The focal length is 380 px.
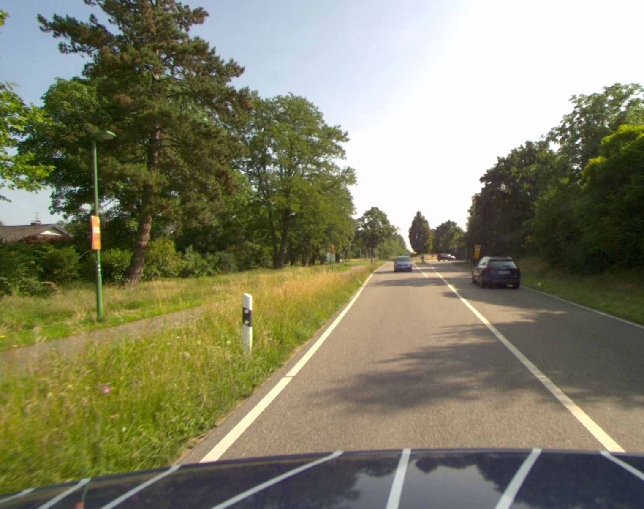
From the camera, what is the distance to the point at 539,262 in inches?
1147

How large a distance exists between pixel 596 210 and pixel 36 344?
2006 centimetres

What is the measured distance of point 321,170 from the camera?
4374cm

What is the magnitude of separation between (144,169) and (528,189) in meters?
32.5

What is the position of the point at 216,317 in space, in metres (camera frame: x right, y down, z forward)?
(-1.69, 1.09, 7.24)

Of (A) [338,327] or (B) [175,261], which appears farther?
(B) [175,261]

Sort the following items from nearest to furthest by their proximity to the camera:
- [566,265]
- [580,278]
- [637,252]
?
1. [637,252]
2. [580,278]
3. [566,265]

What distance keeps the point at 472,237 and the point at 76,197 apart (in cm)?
4819

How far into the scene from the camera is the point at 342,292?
1517cm

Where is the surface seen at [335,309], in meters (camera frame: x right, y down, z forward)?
(0.53, 1.64, 11.62)

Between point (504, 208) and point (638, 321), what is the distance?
31.7 m

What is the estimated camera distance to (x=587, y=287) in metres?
15.6

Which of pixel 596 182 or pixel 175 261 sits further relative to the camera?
pixel 175 261

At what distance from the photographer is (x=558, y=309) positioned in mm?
10351

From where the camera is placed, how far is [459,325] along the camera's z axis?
8.45 m

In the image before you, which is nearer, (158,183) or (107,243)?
(158,183)

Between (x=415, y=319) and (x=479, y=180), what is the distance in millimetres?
37555

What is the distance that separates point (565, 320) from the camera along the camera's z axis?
863 cm

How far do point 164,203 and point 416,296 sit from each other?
38.5 feet

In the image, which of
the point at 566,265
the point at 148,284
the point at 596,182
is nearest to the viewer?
the point at 596,182

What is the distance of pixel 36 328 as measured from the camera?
12.0 meters

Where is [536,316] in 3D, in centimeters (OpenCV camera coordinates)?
(577, 167, 928)

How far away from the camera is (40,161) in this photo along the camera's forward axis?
27155 mm
